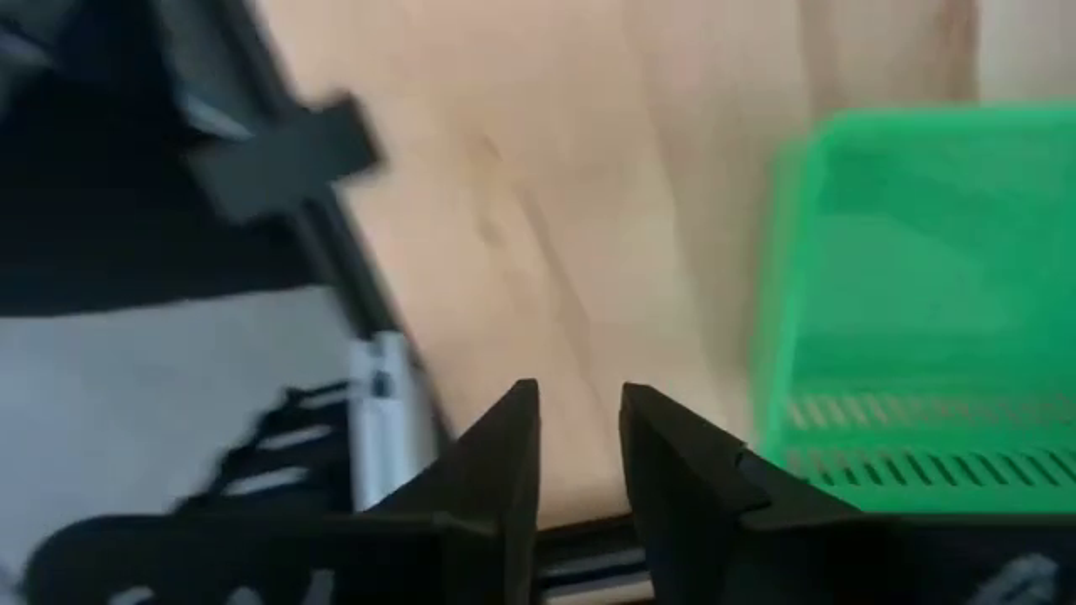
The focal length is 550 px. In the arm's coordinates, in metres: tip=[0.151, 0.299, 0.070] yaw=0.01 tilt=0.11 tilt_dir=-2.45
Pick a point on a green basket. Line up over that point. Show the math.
Green basket: at (913, 372)
Going straight down, the gripper lands at: (587, 261)
Gap right in the picture ≈ 0.117 m
Gap up in the picture ≈ -0.038 m
Picture right, in the arm's axes = (cos(yaw), sin(yaw)) = (cos(0.01), sin(0.01)) = (1.000, 0.010)
Picture up, in the arm's axes = (-sin(yaw), cos(yaw)) = (-0.010, 1.000)
Move = gap right · picture right + gap up · picture up = 0.117 · (1.000, 0.010) + (-0.038) · (-0.010, 1.000) = (0.117, -0.037) m
New position = tip + move = (0.151, 0.299) + (0.117, -0.037) = (0.268, 0.262) m
Distance to move = √(0.117² + (-0.037)²) = 0.123 m
Lined up before the move (within 0.02 m)? 0.123 ≥ 0.02, so no
